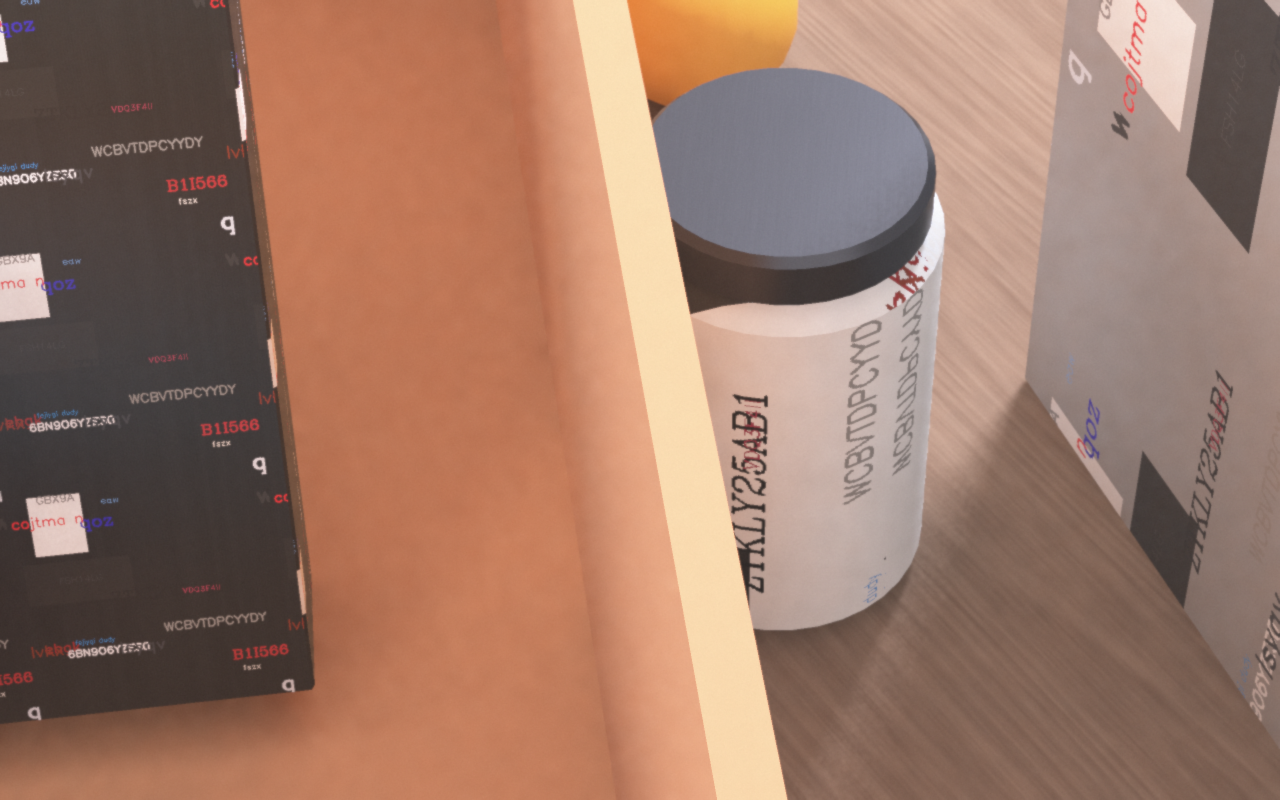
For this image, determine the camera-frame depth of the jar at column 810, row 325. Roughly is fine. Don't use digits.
sixty-five centimetres
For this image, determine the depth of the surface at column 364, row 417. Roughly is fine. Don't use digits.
seventy-nine centimetres
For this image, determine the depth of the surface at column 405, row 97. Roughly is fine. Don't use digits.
eighty-eight centimetres
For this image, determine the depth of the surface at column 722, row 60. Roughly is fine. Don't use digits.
eighty-four centimetres
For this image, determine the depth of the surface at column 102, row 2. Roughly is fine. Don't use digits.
sixty-two centimetres
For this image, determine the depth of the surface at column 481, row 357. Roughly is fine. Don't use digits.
eighty centimetres
